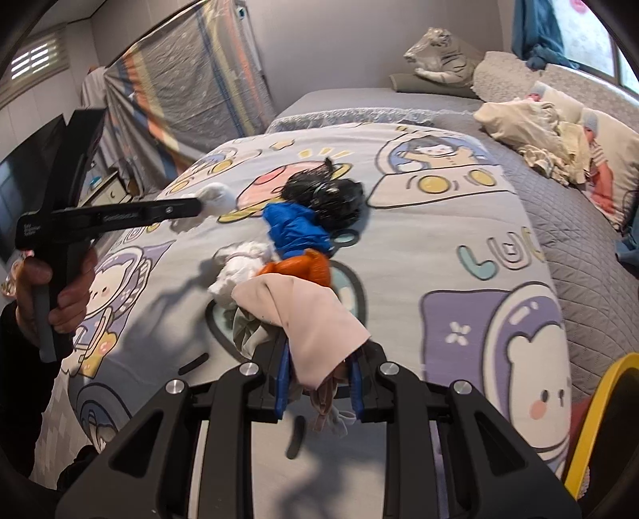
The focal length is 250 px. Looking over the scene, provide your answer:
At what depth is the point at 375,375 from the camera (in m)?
0.08

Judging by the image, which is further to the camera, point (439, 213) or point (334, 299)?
point (439, 213)

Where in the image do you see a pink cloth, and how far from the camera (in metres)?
(307, 319), 0.099 metres

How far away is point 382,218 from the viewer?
267mm

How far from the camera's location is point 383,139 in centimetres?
42.6

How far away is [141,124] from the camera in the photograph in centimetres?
160.8

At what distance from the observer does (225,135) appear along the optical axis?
1.73 m

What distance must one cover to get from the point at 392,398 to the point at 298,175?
0.986 feet

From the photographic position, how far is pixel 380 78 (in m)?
1.67

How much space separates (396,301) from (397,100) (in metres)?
1.59

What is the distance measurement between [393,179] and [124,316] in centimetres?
40.2

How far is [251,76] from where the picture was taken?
1.42 metres

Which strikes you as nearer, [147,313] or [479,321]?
[479,321]

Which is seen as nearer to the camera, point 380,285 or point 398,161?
point 380,285

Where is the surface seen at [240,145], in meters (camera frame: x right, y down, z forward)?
(-0.206, -0.300, 0.573)

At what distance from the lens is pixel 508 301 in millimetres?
161

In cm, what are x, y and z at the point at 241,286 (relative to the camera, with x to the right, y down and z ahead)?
(-4.5, 1.6, 13.8)

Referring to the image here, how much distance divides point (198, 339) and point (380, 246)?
195 mm
